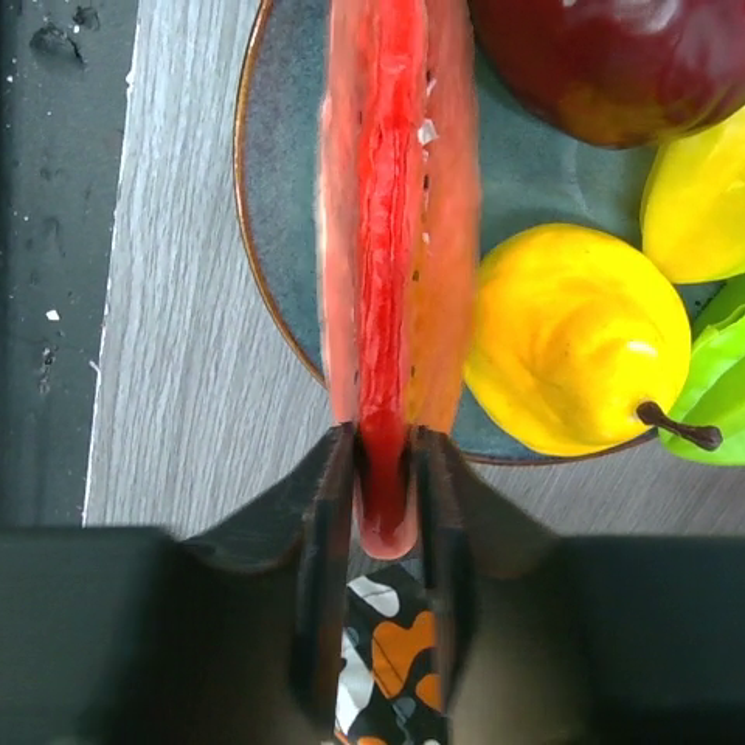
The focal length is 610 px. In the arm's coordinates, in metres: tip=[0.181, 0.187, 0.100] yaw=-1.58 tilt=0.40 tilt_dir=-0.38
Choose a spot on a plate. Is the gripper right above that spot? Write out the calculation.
Plate: at (544, 177)
Going straight down, the gripper lands at: (388, 445)
Error right in the image ~ 0.060 m
Error up in the image ~ 0.050 m
Image right, in the arm's axes = (cos(yaw), sin(yaw)) = (cos(-1.58), sin(-1.58)) = (-0.009, -1.000)
Image up, in the arm's axes = (-sin(yaw), cos(yaw)) = (1.000, -0.009)
Move = error right * image right + error up * image up = 0.060 * (-0.009, -1.000) + 0.050 * (1.000, -0.009) = (0.049, -0.060) m
Goal = tip + move = (0.181, 0.187) + (0.049, -0.060) = (0.230, 0.127) m
Distance to move = sqrt(0.049**2 + (-0.060)**2) = 0.077 m
Lined up (within 0.02 m)? 0.077 >= 0.02, so no
